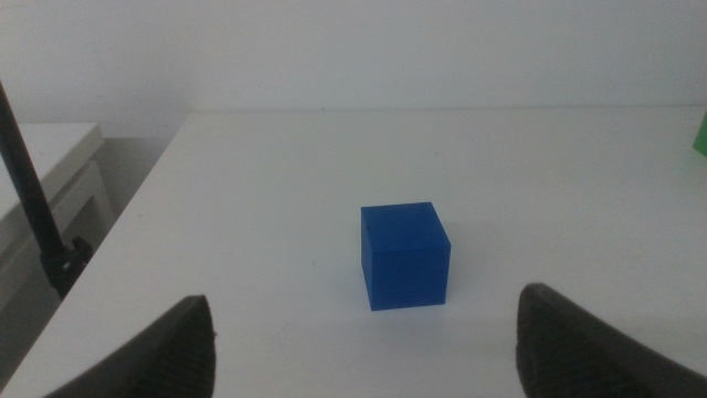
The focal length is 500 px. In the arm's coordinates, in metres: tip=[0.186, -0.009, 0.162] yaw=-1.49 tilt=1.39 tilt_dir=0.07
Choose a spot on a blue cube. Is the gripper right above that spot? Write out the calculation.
Blue cube: pixel (405, 247)
Where the gripper would land: below the image
Offset right in the image ≈ 0.030 m
Offset up in the image ≈ 0.160 m
Image right, in the arm's axes = (cos(yaw), sin(yaw)) = (cos(-1.49), sin(-1.49)) = (0.081, -0.997)
Image up, in the arm's axes = (-sin(yaw), cos(yaw)) = (0.997, 0.081)
Move = offset right · image right + offset up · image up = 0.030 · (0.081, -0.997) + 0.160 · (0.997, 0.081) = (0.162, -0.017) m
Target = tip + move = (0.186, -0.009) + (0.162, -0.017) = (0.348, -0.026) m
Distance to move = √(0.162² + (-0.017)²) = 0.163 m
Lined up (within 0.02 m)? 0.163 ≥ 0.02, so no
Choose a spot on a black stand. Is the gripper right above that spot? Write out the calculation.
Black stand: pixel (64, 260)
Where the gripper would land: below the image
Offset right in the image ≈ -0.267 m
Offset up in the image ≈ 0.284 m
Image right, in the arm's axes = (cos(yaw), sin(yaw)) = (cos(-1.49), sin(-1.49)) = (0.081, -0.997)
Image up, in the arm's axes = (-sin(yaw), cos(yaw)) = (0.997, 0.081)
Move = offset right · image right + offset up · image up = -0.267 · (0.081, -0.997) + 0.284 · (0.997, 0.081) = (0.262, 0.289) m
Target = tip + move = (0.186, -0.009) + (0.262, 0.289) = (0.448, 0.280) m
Distance to move = √(0.262² + 0.289²) = 0.390 m
Lined up (within 0.02 m)? 0.390 ≥ 0.02, so no
